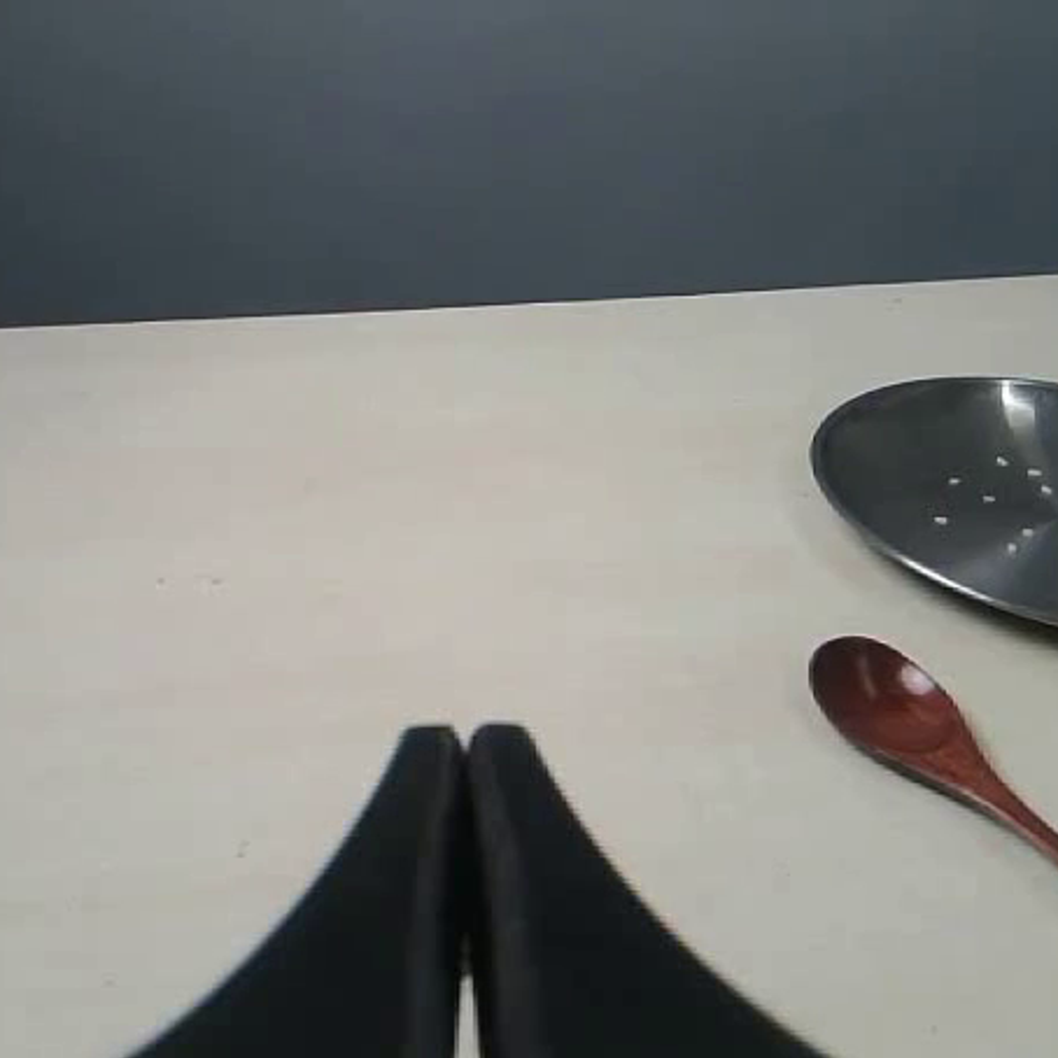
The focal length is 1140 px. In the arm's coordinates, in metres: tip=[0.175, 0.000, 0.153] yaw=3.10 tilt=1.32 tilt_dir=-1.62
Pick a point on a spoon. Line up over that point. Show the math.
Spoon: at (968, 765)
Where the gripper would land: below the picture
Offset right in the picture ≈ 0.157 m
Offset up in the picture ≈ 0.164 m
Picture right, in the arm's axes = (cos(yaw), sin(yaw)) = (cos(3.10), sin(3.10)) = (-0.999, 0.042)
Picture up, in the arm's axes = (-sin(yaw), cos(yaw)) = (-0.042, -0.999)
Move = offset right · picture right + offset up · picture up = 0.157 · (-0.999, 0.042) + 0.164 · (-0.042, -0.999) = (-0.164, -0.157) m
New position = tip + move = (0.175, 0.000) + (-0.164, -0.157) = (0.011, -0.157) m
Distance to move = √((-0.164)² + (-0.157)²) = 0.227 m
Lined up to begin with (within 0.02 m)? 0.227 ≥ 0.02, so no
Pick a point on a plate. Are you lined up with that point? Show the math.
Plate: at (921, 455)
Where the gripper would land: below the picture
Offset right in the picture ≈ 0.210 m
Offset up in the picture ≈ 0.355 m
Picture right, in the arm's axes = (cos(yaw), sin(yaw)) = (cos(3.10), sin(3.10)) = (-0.999, 0.042)
Picture up, in the arm's axes = (-sin(yaw), cos(yaw)) = (-0.042, -0.999)
Move = offset right · picture right + offset up · picture up = 0.210 · (-0.999, 0.042) + 0.355 · (-0.042, -0.999) = (-0.225, -0.346) m
New position = tip + move = (0.175, 0.000) + (-0.225, -0.346) = (-0.050, -0.346) m
Distance to move = √((-0.225)² + (-0.346)²) = 0.413 m
Lined up (within 0.02 m)? 0.413 ≥ 0.02, so no
